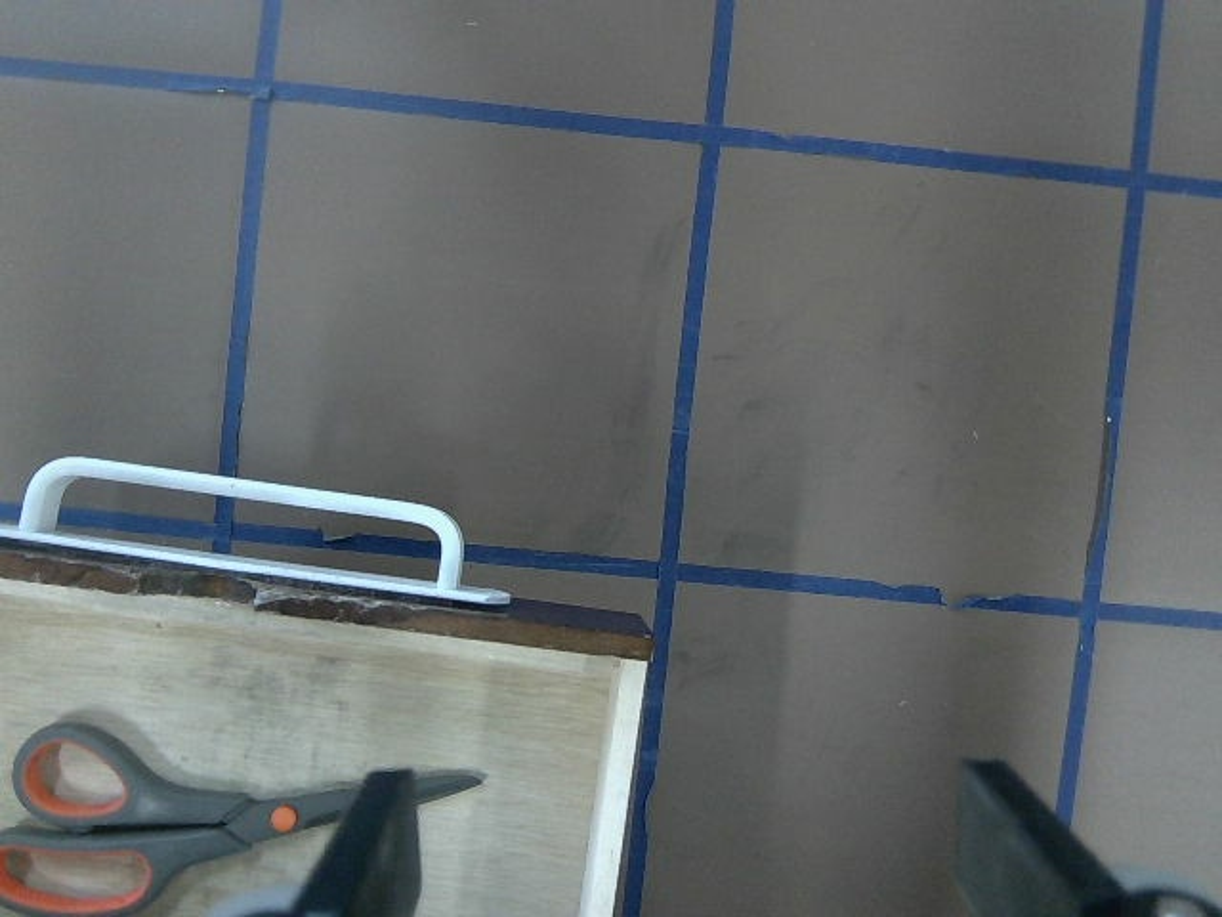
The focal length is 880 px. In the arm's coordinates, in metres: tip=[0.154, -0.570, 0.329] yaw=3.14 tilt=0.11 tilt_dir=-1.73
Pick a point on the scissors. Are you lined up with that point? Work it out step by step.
Scissors: pixel (128, 839)
Going straight down, the gripper lands at: (644, 630)
Offset right in the picture ≈ -0.207 m
Offset up in the picture ≈ -0.088 m
Picture right, in the arm's axes = (cos(yaw), sin(yaw)) = (cos(3.14), sin(3.14)) = (-1.000, 0.002)
Picture up, in the arm's axes = (-sin(yaw), cos(yaw)) = (-0.002, -1.000)
Move = offset right * picture right + offset up * picture up = -0.207 * (-1.000, 0.002) + (-0.088) * (-0.002, -1.000) = (0.207, 0.088) m
New position = tip + move = (0.154, -0.570) + (0.207, 0.088) = (0.361, -0.482) m
Length of the move = sqrt(0.207^2 + 0.088^2) = 0.225 m
Lined up (within 0.02 m)? 0.225 >= 0.02, so no
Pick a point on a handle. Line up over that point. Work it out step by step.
Handle: pixel (138, 797)
Going straight down, the gripper lands at: (644, 630)
Offset right in the picture ≈ -0.204 m
Offset up in the picture ≈ -0.072 m
Picture right, in the arm's axes = (cos(yaw), sin(yaw)) = (cos(3.14), sin(3.14)) = (-1.000, 0.002)
Picture up, in the arm's axes = (-sin(yaw), cos(yaw)) = (-0.002, -1.000)
Move = offset right * picture right + offset up * picture up = -0.204 * (-1.000, 0.002) + (-0.072) * (-0.002, -1.000) = (0.204, 0.072) m
New position = tip + move = (0.154, -0.570) + (0.204, 0.072) = (0.358, -0.498) m
Length of the move = sqrt(0.204^2 + 0.072^2) = 0.216 m
Lined up to begin with (within 0.02 m)? 0.216 >= 0.02, so no
